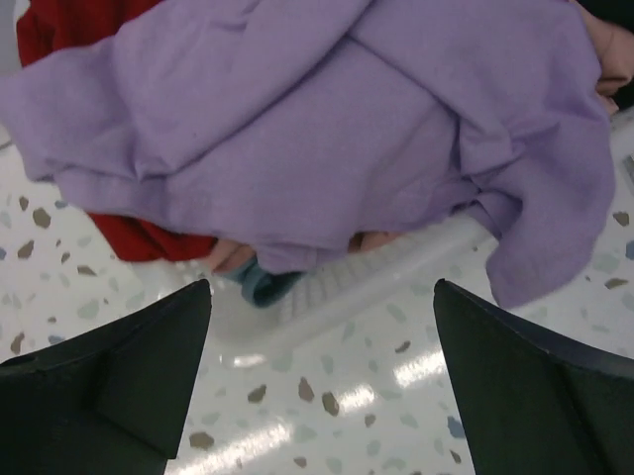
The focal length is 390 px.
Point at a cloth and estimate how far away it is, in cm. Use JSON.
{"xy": [392, 106], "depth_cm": 19.9}
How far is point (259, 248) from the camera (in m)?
0.234
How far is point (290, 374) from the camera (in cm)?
31.9
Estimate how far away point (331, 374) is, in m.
0.317
